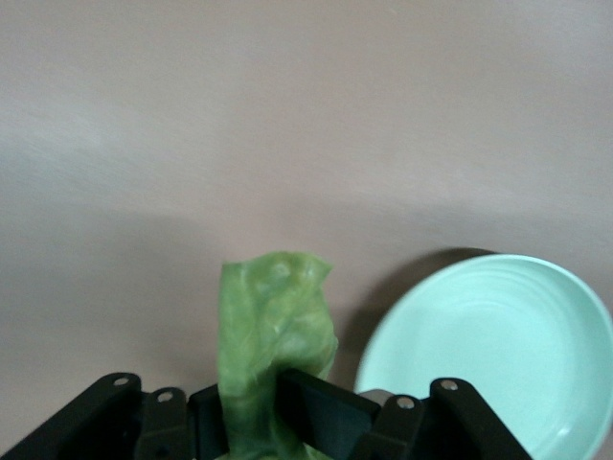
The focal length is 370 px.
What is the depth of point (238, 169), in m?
0.25
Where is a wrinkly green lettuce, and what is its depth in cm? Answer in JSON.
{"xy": [275, 321], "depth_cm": 12.2}
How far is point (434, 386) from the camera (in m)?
0.11
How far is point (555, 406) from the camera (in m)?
0.29
